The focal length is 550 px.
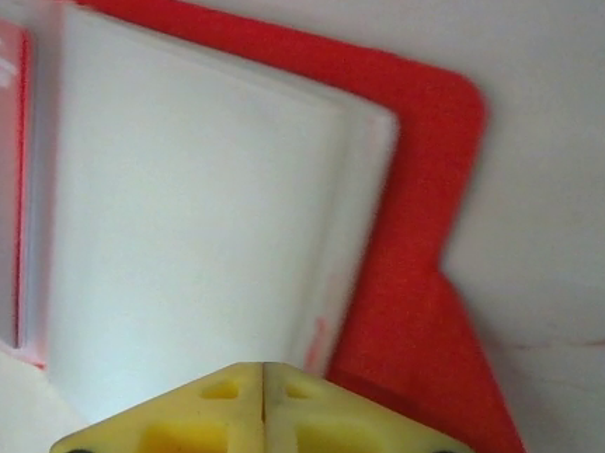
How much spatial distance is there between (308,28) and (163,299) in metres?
0.062

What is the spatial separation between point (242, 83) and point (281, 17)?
0.042 feet

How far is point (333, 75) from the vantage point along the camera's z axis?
0.087 m

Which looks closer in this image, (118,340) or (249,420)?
(249,420)

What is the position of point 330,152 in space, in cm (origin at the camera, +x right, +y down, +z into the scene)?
(0.4, -1.2, 8.8)

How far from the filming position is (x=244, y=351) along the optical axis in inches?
4.24

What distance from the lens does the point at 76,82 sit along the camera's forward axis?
10.9 centimetres

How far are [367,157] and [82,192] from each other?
0.219 feet

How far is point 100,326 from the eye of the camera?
0.421 feet

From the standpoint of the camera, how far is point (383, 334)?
0.316 feet

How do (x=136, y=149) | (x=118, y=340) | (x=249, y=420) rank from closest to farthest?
1. (x=249, y=420)
2. (x=136, y=149)
3. (x=118, y=340)

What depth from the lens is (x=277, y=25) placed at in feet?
0.294

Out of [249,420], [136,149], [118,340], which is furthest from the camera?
[118,340]

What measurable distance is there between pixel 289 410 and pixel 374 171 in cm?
3.7

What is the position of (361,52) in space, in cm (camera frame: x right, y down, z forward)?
(0.9, -2.7, 8.4)

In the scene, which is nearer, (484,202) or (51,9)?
(484,202)

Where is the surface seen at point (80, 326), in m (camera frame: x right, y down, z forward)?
(-0.054, 0.024, 0.132)

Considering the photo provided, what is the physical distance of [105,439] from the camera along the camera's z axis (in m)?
0.066

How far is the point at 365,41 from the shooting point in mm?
85

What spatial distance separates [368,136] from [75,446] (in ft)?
0.190

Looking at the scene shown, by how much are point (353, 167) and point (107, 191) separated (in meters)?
0.056

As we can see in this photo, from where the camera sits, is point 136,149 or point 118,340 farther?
point 118,340

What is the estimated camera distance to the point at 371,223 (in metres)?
0.091
